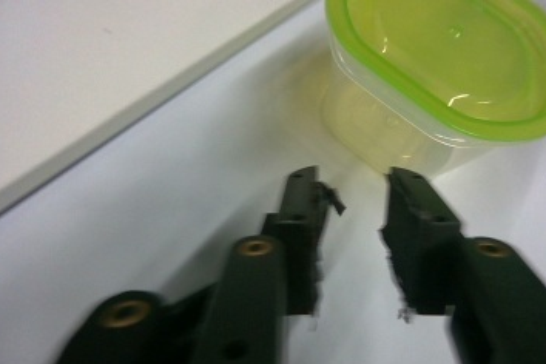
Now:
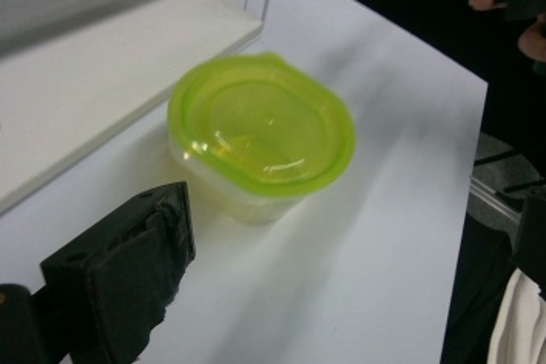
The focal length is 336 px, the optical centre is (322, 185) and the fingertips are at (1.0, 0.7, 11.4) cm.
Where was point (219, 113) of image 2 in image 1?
[391, 13]
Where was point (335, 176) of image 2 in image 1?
out of view
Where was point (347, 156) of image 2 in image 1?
out of view
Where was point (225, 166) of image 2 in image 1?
[412, 84]
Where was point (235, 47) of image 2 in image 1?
out of view
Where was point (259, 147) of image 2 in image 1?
[441, 66]
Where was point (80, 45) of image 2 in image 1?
out of view
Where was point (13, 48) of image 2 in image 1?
out of view
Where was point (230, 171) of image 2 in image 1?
[420, 93]
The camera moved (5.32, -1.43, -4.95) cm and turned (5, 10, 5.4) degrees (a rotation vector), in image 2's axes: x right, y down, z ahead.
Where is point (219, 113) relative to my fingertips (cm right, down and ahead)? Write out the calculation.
In image 1: (391, 13)
Lens distortion: small
With the camera's turn undone = (391, 13) rotated by (-5, -10, -5.4) degrees = (316, 48)
Parallax in x = 316 - 219 = 97 px
Pixels from centre = 316 - 322 = -6 px
Depth = (focal length × move right - pixels from centre × move ahead) / parallax = (336 × 5.32 - (-6) × (-4.95)) / 97 = (1787.52 - 29.7) / 97 = 1757.82 / 97 = 18.1 cm
Right of the camera = (x - centre x) × depth / focal length = (219 - 322) × 18.1 / 336 = -5.5 cm
Down from the camera = (y - centre y) × depth / focal length = (113 - 185) × 18.1 / 336 = -3.9 cm
From the fingertips = (right, down, depth) - fingertips = (-5.5, -3.9, 18.1) - (1.0, 0.7, 11.4) = (-6.5, -4.6, 6.7) cm
Between the fingers? no
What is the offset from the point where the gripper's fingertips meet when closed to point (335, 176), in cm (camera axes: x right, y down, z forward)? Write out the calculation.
In image 1: out of view, so can't triangulate
Estimated depth ≈ 18.3 cm
Right of the camera = (x - centre x) × depth / focal length = (335 - 322) × 18.3 / 336 = 0.7 cm
Down from the camera = (y - centre y) × depth / focal length = (176 - 185) × 18.3 / 336 = -0.5 cm
From the fingertips = (right, down, depth) - fingertips = (0.7, -0.5, 18.3) - (1.0, 0.7, 11.4) = (-0.3, -1.2, 6.9) cm
Between the fingers? no
